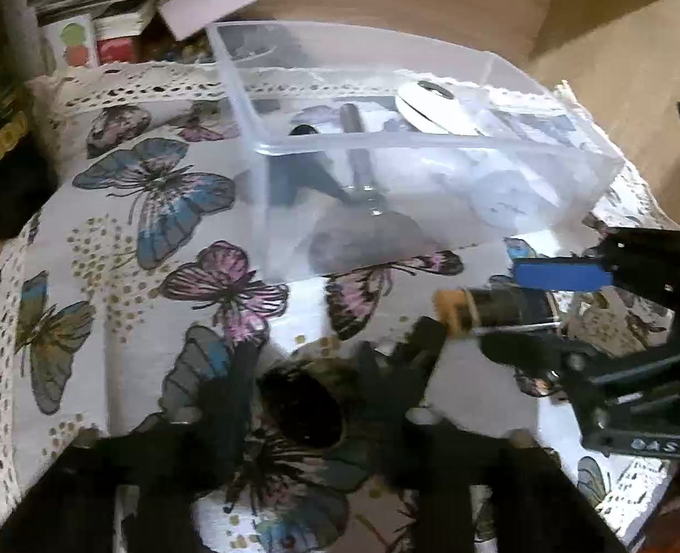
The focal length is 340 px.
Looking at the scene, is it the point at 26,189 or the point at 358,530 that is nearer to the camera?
the point at 358,530

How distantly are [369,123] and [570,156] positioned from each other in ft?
0.508

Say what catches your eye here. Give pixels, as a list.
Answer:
- clear plastic bin (416,148)

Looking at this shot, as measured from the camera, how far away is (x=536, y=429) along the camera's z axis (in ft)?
0.424

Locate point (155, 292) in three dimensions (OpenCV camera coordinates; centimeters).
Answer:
(-7.8, 0.7, 12.8)

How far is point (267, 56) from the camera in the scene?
20.0 cm

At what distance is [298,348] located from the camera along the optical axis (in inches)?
5.09

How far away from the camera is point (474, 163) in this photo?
0.391 ft

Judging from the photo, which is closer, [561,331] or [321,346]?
[321,346]

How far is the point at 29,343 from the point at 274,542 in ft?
0.424

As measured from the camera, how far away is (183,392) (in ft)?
0.356

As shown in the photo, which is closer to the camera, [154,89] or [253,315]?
[253,315]

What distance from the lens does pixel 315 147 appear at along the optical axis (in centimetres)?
8.7

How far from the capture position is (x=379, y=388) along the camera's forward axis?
9.6cm

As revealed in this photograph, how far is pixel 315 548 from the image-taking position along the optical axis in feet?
0.288

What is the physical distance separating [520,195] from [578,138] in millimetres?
122

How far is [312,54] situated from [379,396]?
23.5cm

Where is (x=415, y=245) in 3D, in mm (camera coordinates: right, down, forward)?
(36, -15, 159)
